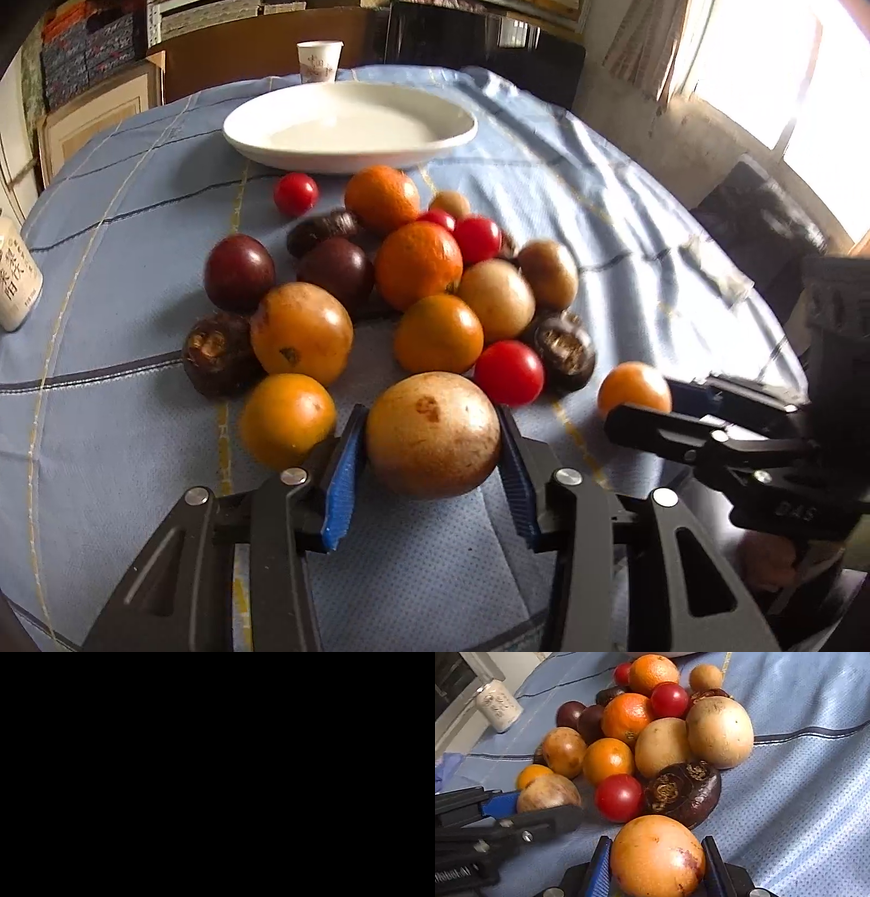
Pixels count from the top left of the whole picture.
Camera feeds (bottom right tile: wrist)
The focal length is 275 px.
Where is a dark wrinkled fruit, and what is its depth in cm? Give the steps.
Location: (685, 789)
Edges: (650, 779), (718, 802)
Size in pixels = sqrt((718 - 650)^2 + (802 - 779)^2) = 72 px
Physical size ≈ 4.1 cm
Depth = focal length * physical size / size in pixels = 275 * 4.1 / 72 = 15.7 cm
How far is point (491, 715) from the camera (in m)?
0.412
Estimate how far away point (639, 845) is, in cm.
10.8
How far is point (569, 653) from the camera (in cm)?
59.4
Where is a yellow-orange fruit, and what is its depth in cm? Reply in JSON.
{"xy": [657, 865], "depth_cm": 10.2}
